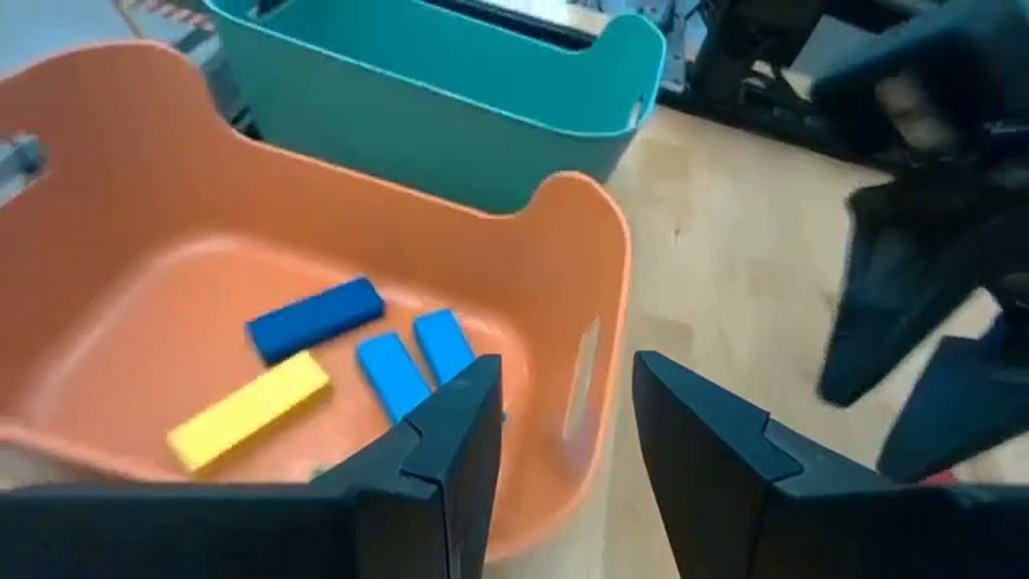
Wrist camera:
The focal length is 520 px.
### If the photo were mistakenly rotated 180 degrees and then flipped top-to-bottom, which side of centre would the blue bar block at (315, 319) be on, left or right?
Right

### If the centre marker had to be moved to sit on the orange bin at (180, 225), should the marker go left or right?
Left

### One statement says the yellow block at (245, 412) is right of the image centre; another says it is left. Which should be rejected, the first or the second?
The first

